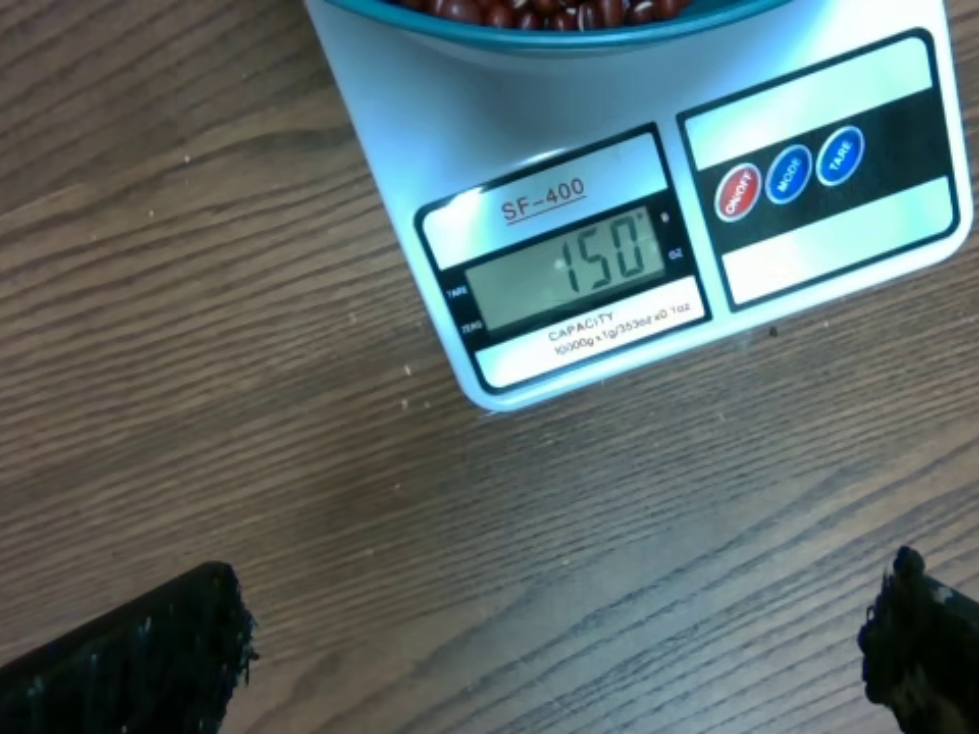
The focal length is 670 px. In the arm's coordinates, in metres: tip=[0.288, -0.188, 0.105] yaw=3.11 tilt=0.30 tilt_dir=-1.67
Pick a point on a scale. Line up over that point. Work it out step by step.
Scale: pixel (661, 192)
Spot straight below the gripper: (561, 419)
Gap right in the image ≈ 0.027 m
Gap up in the image ≈ 0.067 m
Image right, in the arm's axes = (cos(yaw), sin(yaw)) = (cos(3.11), sin(3.11)) = (-1.000, 0.032)
Image up, in the arm's axes = (-sin(yaw), cos(yaw)) = (-0.032, -1.000)
Move = gap right × image right + gap up × image up = 0.027 × (-1.000, 0.032) + 0.067 × (-0.032, -1.000) = (-0.029, -0.066) m
Target = tip + move = (0.288, -0.188) + (-0.029, -0.066) = (0.259, -0.254) m
Length of the move = √((-0.029)² + (-0.066)²) = 0.072 m
Lined up before moving (within 0.02 m)? 0.072 ≥ 0.02, so no
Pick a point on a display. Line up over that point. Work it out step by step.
Display: pixel (598, 257)
Spot straight below the gripper: (561, 419)
Gap right in the image ≈ 0.010 m
Gap up in the image ≈ 0.049 m
Image right, in the arm's axes = (cos(yaw), sin(yaw)) = (cos(3.11), sin(3.11)) = (-1.000, 0.032)
Image up, in the arm's axes = (-sin(yaw), cos(yaw)) = (-0.032, -1.000)
Move = gap right × image right + gap up × image up = 0.010 × (-1.000, 0.032) + 0.049 × (-0.032, -1.000) = (-0.012, -0.049) m
Target = tip + move = (0.288, -0.188) + (-0.012, -0.049) = (0.276, -0.237) m
Length of the move = √((-0.012)² + (-0.049)²) = 0.050 m
Lined up before moving (within 0.02 m)? 0.050 ≥ 0.02, so no
